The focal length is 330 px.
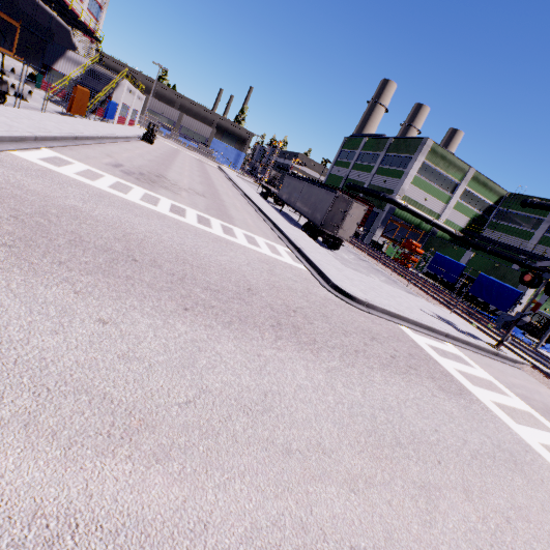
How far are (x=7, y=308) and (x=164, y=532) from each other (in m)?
3.15

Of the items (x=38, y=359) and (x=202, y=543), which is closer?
(x=202, y=543)

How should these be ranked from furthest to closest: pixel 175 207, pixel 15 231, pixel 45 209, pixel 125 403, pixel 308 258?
pixel 308 258
pixel 175 207
pixel 45 209
pixel 15 231
pixel 125 403

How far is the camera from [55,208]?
24.4ft

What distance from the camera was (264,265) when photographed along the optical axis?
11.2 m

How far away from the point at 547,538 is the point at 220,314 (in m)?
5.89

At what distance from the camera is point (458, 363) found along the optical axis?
10.9 meters

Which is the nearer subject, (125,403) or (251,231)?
(125,403)

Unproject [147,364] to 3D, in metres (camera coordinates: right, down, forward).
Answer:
(-1.59, 1.11, 4.12)

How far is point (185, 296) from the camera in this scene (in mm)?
6334

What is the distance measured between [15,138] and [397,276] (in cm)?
2310

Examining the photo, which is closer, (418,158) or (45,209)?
(45,209)

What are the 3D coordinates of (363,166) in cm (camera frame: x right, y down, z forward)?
(1426, -1759, 5394)

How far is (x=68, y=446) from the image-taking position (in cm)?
275

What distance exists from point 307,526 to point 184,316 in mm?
3560

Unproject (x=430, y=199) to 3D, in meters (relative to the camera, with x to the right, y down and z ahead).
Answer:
(20.92, -10.16, 44.71)

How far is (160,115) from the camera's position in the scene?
78102 mm

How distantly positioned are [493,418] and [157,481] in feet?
26.3

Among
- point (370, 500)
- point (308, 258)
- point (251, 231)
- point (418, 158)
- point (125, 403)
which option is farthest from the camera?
point (418, 158)

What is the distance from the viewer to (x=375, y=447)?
4631 millimetres

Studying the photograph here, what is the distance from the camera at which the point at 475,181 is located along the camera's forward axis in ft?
149

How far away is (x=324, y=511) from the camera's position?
3294mm

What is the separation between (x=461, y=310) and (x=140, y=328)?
2270 cm
